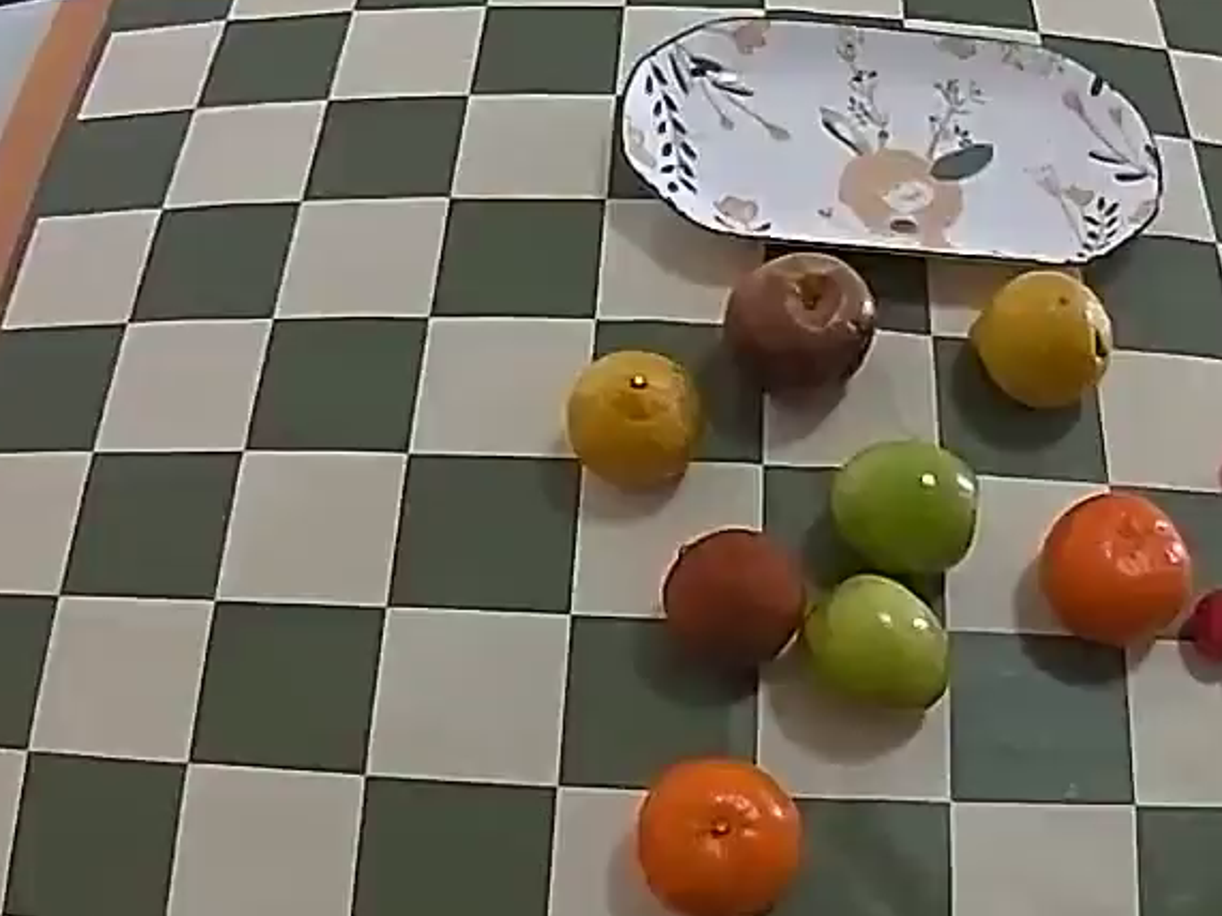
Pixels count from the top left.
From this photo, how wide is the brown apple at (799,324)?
6.5 centimeters

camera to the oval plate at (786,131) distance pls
64.9 centimeters

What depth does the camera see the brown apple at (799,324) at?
55.0 centimeters

